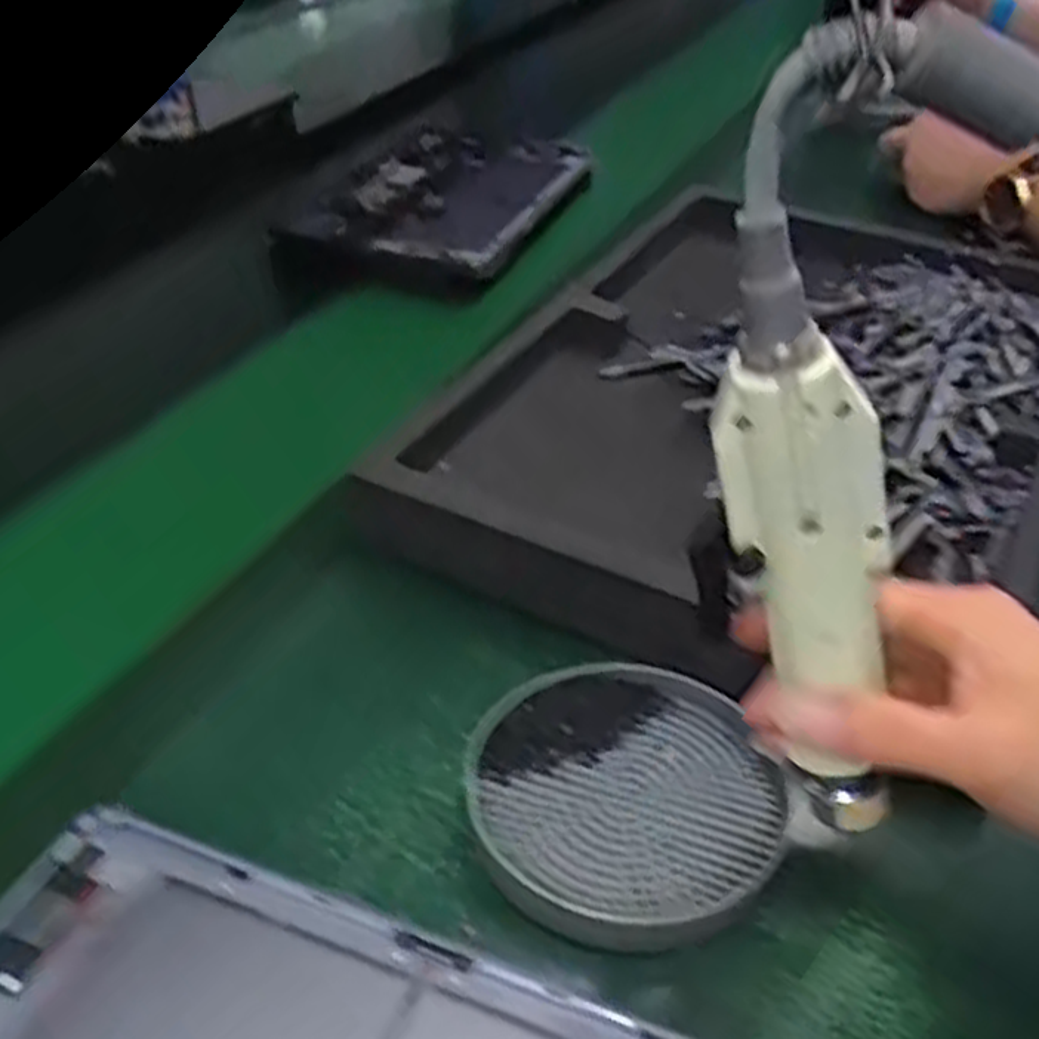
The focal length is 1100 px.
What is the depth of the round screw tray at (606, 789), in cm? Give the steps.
Opposite edges: (465, 804), (789, 804)
True size ≈ 11.9 cm
Apparent size = 789 − 465 = 324 px
Depth = focal length × true size / apparent size = 1100 × 11.9 / 324 = 40.4 cm
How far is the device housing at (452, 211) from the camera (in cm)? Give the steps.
Opposite edges: (276, 231), (590, 157)
True size ≈ 24.7 cm
Apparent size = √((590 − 276)² + (231 − 157)²) = 323 px
Depth = focal length × true size / apparent size = 1100 × 24.7 / 323 = 84.1 cm
